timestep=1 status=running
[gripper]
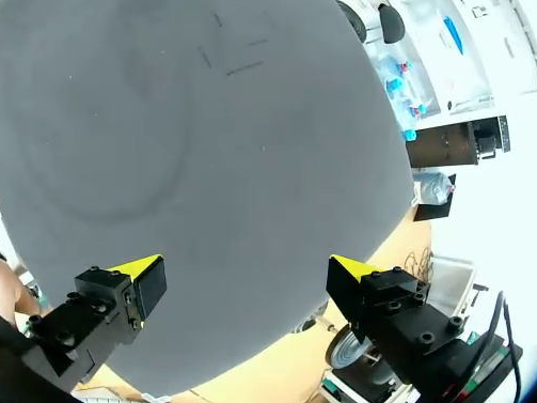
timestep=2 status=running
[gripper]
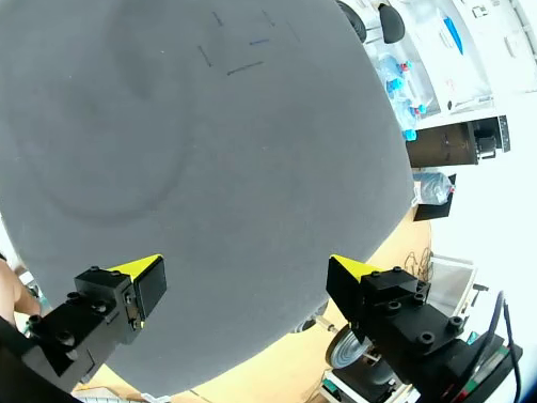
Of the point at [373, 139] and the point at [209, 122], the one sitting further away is the point at [373, 139].
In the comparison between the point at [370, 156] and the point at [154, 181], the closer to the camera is the point at [154, 181].
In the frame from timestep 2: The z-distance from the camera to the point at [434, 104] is 45.4 in.
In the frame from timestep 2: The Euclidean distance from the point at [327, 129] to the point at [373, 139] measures 4.5 in.
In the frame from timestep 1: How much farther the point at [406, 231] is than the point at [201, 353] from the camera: 54.1 in.
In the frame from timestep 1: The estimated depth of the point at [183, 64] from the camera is 8.9 in.
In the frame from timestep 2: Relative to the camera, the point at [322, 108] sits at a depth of 12.4 in.
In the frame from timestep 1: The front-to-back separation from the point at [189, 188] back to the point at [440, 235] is 62.4 in.
